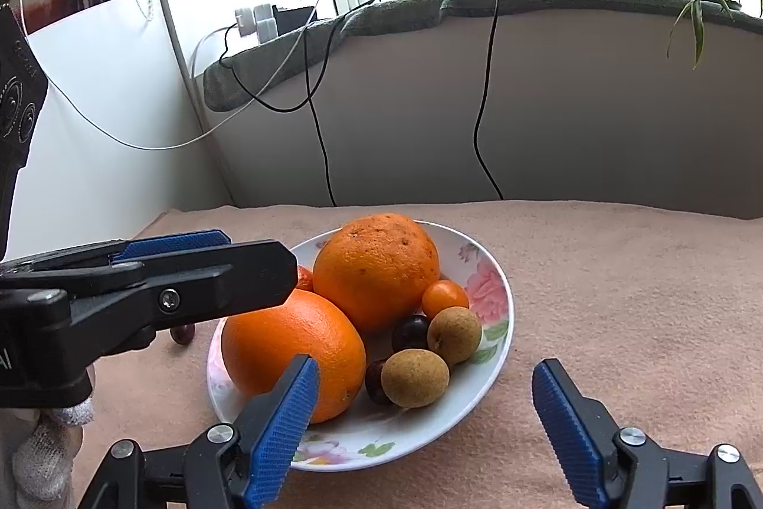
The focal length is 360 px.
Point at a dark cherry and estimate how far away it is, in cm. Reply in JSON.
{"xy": [373, 373], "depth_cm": 16.8}
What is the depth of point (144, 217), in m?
0.449
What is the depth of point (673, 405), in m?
0.140
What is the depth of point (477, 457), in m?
0.148
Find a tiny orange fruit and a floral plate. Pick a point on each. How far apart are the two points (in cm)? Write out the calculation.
Tiny orange fruit: pixel (442, 296), depth ≈ 18.1 cm
Floral plate: pixel (373, 434), depth ≈ 14.6 cm
Difference across the image ≈ 6.7 cm
Depth difference = 18.1 − 14.6 = 3.5 cm
Total distance = √(difference across the image² + depth difference²) = √(6.7² + 3.5²) = 7.6 cm
